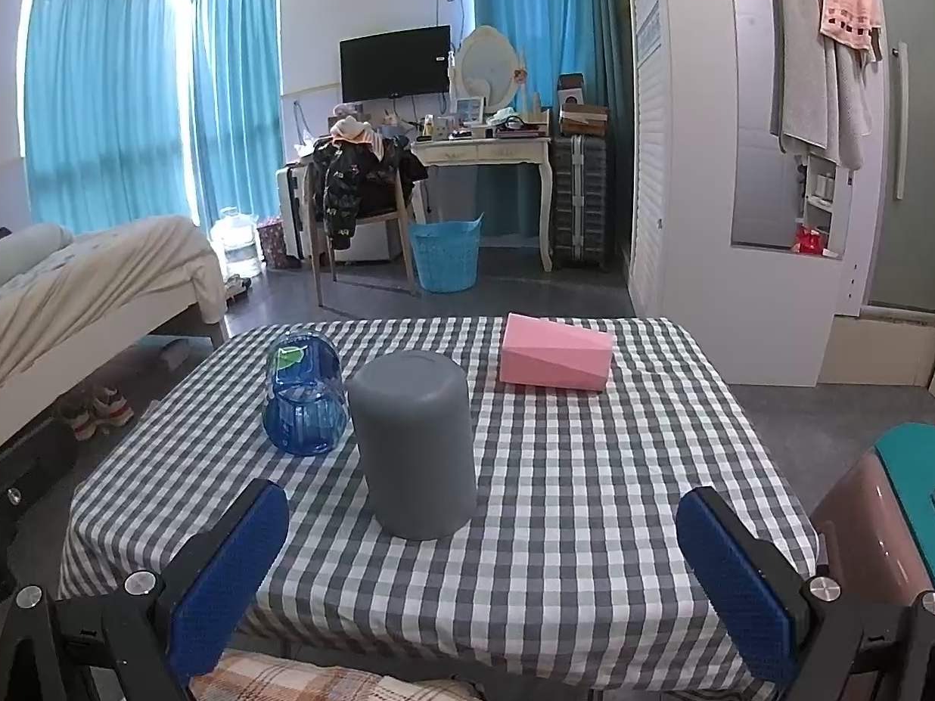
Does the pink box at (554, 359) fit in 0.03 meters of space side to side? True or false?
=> false
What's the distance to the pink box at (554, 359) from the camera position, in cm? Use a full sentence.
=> The range from the camera to the pink box at (554, 359) is 39.8 centimeters.
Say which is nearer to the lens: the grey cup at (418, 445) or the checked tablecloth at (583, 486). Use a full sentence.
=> Between the grey cup at (418, 445) and the checked tablecloth at (583, 486), the one that comes first in depth is the grey cup.
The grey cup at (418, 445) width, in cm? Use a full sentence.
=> Edge to edge, the grey cup at (418, 445) spans 6.5 centimeters.
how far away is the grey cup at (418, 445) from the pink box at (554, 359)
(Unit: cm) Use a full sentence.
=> A straight line from the pink box at (554, 359) to the grey cup at (418, 445) would be 18.8 centimeters long.
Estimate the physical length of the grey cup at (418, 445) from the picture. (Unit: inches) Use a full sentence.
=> The object referred to as the grey cup at (418, 445) is roughly 4.6 inches long.
